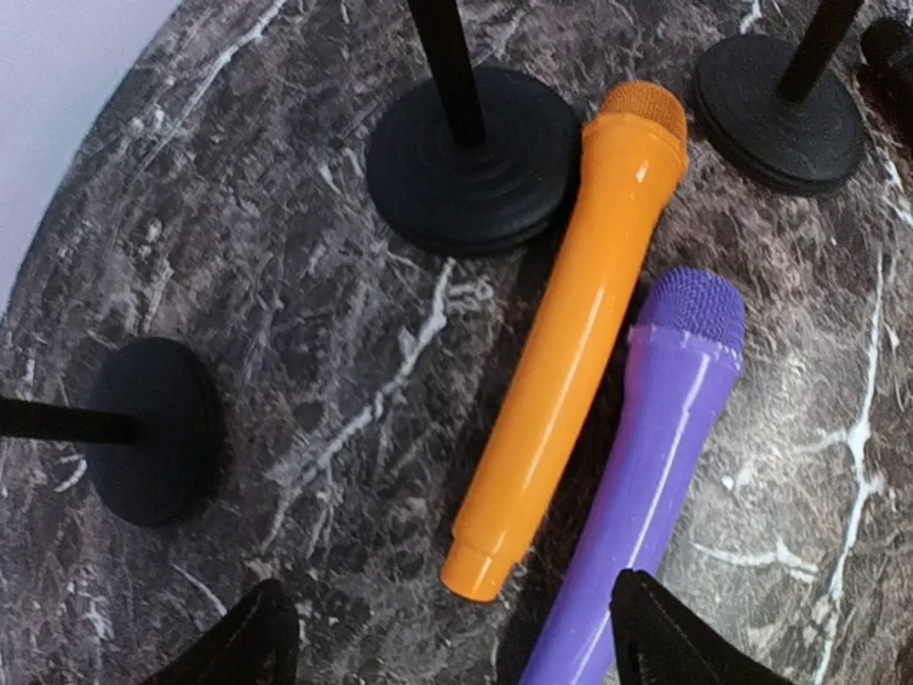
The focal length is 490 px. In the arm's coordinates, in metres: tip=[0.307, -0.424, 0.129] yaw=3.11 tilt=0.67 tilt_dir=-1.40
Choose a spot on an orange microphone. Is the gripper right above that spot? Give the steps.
Orange microphone: pixel (564, 357)
Spot straight below the gripper: (492, 538)
Error right in the picture ≈ 0.030 m
Error up in the picture ≈ 0.068 m
Picture right, in the arm's axes = (cos(yaw), sin(yaw)) = (cos(3.11), sin(3.11)) = (-1.000, 0.032)
Picture up, in the arm's axes = (-sin(yaw), cos(yaw)) = (-0.032, -1.000)
Move = error right · picture right + error up · picture up = 0.030 · (-1.000, 0.032) + 0.068 · (-0.032, -1.000) = (-0.032, -0.067) m
Goal = tip + move = (0.307, -0.424) + (-0.032, -0.067) = (0.275, -0.491) m
Distance to move = √((-0.032)² + (-0.067)²) = 0.074 m
Lined up (within 0.02 m)? 0.074 ≥ 0.02, so no
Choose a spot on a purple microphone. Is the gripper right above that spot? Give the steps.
Purple microphone: pixel (649, 457)
Spot straight below the gripper: (492, 538)
Error right in the picture ≈ 0.059 m
Error up in the picture ≈ 0.028 m
Picture right, in the arm's axes = (cos(yaw), sin(yaw)) = (cos(3.11), sin(3.11)) = (-1.000, 0.032)
Picture up, in the arm's axes = (-sin(yaw), cos(yaw)) = (-0.032, -1.000)
Move = error right · picture right + error up · picture up = 0.059 · (-1.000, 0.032) + 0.028 · (-0.032, -1.000) = (-0.060, -0.026) m
Goal = tip + move = (0.307, -0.424) + (-0.060, -0.026) = (0.247, -0.450) m
Distance to move = √((-0.060)² + (-0.026)²) = 0.065 m
Lined up (within 0.02 m)? 0.065 ≥ 0.02, so no
